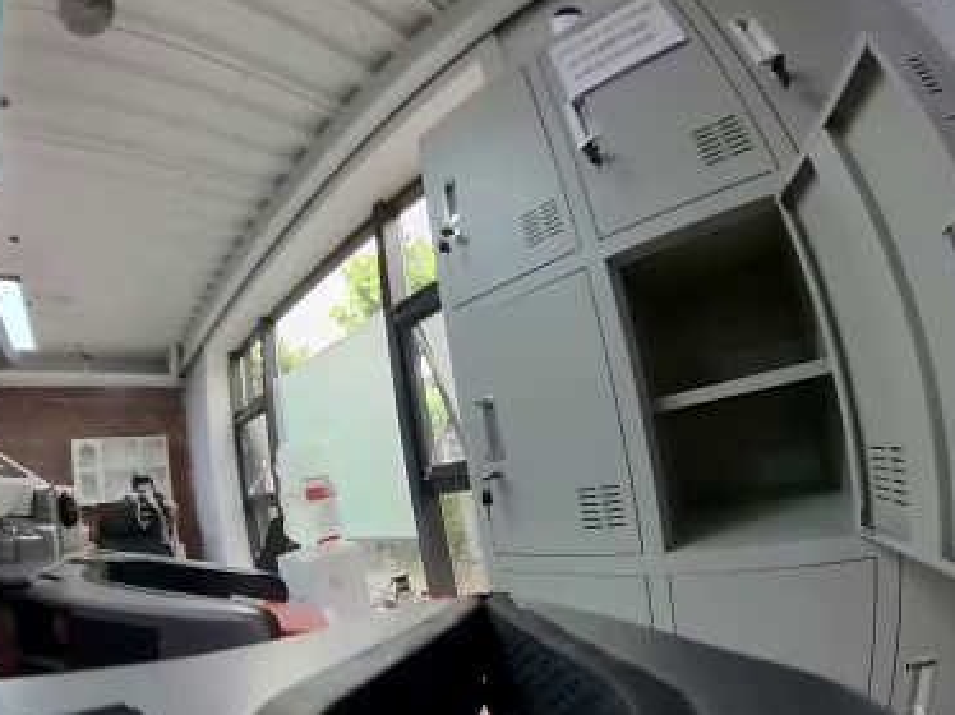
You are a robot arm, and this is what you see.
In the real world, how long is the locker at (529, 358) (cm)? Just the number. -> 40.1
